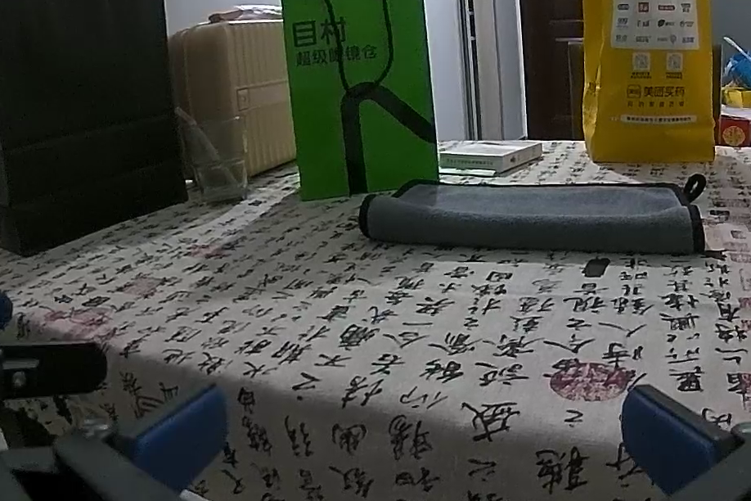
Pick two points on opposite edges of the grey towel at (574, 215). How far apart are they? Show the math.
Real size ≈ 29.1 cm
Endpoints: (360, 215), (699, 215)
Size in the image = 699 − 360 = 339 px
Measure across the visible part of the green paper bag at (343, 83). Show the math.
Real size ≈ 16.8 cm
Endpoints: (290, 89), (429, 76)
Size in the image = √((429 − 290)² + (89 − 76)²) = 140 px
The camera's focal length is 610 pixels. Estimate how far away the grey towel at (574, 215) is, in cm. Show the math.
Distance = focal length × real size / size in the image = 610 × 29.1 / 339 = 52.4 cm
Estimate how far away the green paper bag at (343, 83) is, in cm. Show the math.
Distance = focal length × real size / size in the image = 610 × 16.8 / 140 = 73.2 cm
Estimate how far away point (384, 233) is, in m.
0.534
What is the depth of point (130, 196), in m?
0.705
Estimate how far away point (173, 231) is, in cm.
64.6
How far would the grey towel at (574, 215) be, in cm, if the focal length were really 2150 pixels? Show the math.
Distance = focal length × real size / size in the image = 2150 × 29.1 / 339 = 184.6 cm
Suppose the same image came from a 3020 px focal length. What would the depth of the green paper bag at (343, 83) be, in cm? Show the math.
Distance = focal length × real size / size in the image = 3020 × 16.8 / 140 = 362.4 cm
